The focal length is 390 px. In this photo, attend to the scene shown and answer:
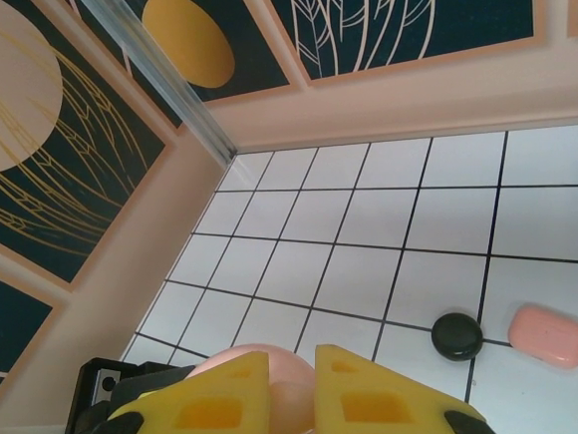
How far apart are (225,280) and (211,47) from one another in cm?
39.1

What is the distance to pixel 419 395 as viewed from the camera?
67 millimetres

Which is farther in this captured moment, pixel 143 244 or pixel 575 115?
pixel 143 244

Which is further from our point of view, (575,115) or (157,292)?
(157,292)

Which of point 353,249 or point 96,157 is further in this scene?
point 96,157

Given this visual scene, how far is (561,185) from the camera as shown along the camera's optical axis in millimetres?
459

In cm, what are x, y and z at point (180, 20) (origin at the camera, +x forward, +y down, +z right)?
(64.4, -32.1, -17.7)

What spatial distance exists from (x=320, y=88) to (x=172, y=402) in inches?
25.14

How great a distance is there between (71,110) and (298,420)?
67.4cm

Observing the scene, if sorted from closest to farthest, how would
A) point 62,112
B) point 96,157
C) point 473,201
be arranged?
point 473,201, point 62,112, point 96,157

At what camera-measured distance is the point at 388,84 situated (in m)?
0.595

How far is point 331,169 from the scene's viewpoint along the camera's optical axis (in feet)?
2.175

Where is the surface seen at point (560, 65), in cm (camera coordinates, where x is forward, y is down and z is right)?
(47.9, -18.2, 32.7)

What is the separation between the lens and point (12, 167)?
55.9 cm

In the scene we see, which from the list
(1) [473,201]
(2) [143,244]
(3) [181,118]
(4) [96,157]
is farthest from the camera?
(3) [181,118]

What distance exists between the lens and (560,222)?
433mm

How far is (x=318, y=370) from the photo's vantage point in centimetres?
7.7

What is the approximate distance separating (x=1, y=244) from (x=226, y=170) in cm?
41.3

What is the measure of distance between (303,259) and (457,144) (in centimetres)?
27.7

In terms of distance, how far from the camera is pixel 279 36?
598mm

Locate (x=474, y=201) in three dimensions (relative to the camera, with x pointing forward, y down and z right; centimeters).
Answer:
(50.0, -2.0, 23.5)

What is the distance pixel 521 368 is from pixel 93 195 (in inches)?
25.41

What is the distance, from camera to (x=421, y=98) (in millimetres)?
592
